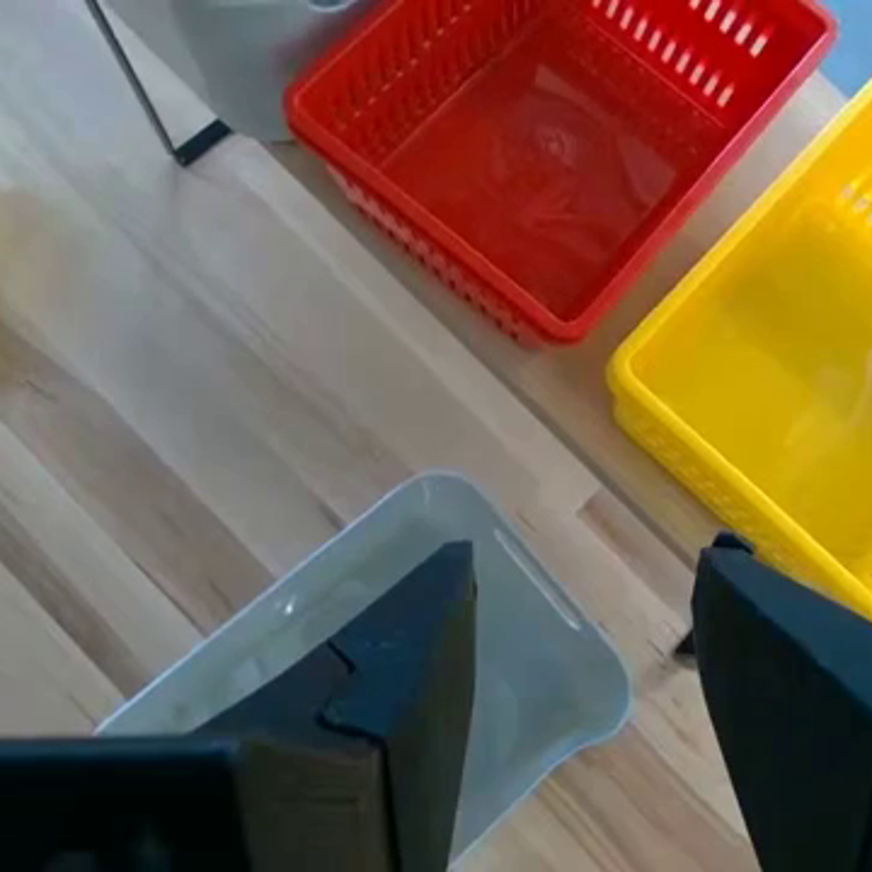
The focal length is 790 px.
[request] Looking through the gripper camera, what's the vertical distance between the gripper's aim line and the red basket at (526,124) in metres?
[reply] Up by 0.064 m
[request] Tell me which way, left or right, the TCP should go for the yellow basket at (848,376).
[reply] Right
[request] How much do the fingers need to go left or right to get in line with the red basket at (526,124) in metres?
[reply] Left by 0.005 m
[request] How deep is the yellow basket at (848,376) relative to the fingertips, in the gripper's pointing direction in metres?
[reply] 0.195 m
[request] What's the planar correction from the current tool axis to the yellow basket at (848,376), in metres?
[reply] Right by 0.118 m / down by 0.028 m
